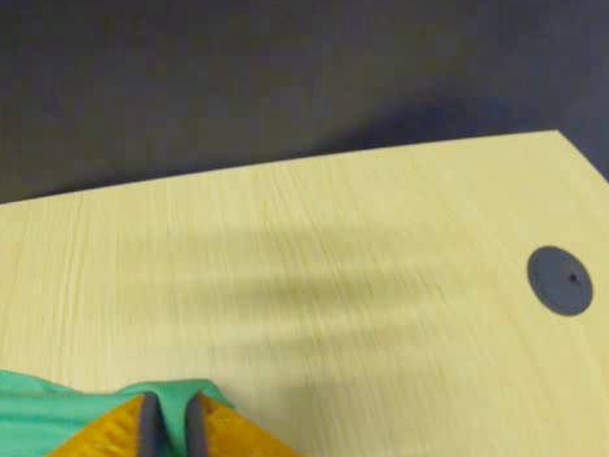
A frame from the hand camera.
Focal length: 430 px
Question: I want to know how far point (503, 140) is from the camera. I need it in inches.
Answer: Roughly 13.2 inches

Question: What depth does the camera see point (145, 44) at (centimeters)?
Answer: Roughly 18.1 centimeters

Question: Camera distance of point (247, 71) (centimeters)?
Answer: Roughly 21.7 centimeters

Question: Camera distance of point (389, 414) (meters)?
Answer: Roughly 0.168 meters

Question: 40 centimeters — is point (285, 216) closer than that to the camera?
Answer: Yes

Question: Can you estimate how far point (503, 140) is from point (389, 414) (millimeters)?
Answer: Roughly 282 millimeters

